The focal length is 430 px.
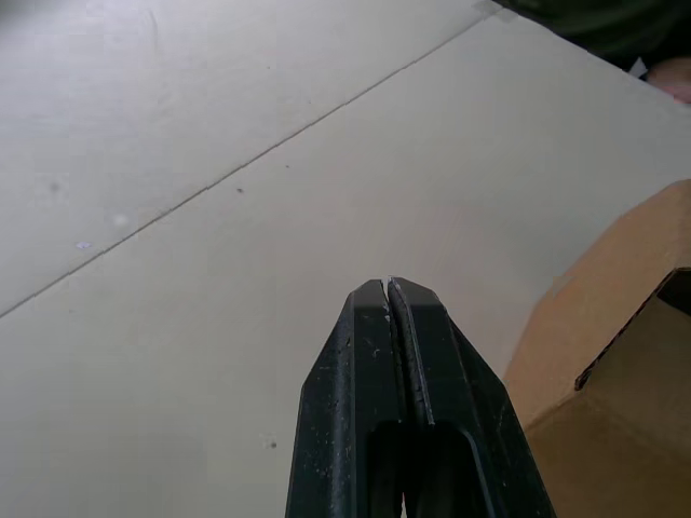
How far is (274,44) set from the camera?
0.301 m

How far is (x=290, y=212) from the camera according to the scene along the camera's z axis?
21.2 cm

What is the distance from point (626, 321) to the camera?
10.3 cm

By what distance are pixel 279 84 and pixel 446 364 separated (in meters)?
0.250

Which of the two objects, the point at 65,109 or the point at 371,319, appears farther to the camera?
the point at 65,109

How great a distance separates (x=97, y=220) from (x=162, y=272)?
1.49 inches

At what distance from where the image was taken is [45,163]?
0.190 metres

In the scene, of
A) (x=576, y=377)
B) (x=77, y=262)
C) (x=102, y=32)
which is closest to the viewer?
(x=576, y=377)

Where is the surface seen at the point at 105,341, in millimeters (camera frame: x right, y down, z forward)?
(-84, 30, 150)

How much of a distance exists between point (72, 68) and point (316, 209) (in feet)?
0.513

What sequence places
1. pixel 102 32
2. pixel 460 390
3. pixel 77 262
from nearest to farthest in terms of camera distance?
pixel 460 390
pixel 77 262
pixel 102 32

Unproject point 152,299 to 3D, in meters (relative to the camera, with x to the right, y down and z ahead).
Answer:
(-0.074, 0.017, 0.165)

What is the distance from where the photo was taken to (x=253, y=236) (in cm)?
19.6

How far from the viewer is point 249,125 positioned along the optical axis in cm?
24.2

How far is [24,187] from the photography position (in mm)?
180

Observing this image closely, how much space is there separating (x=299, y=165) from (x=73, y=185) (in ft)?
0.351

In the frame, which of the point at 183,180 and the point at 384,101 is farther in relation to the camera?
the point at 384,101

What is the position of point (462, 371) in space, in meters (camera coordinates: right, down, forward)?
(0.018, 0.017, 0.065)

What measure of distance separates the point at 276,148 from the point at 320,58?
0.110m

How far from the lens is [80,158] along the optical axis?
0.197m

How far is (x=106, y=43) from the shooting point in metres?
0.251

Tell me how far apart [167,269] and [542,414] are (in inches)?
5.69

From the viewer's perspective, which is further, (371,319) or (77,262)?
(77,262)
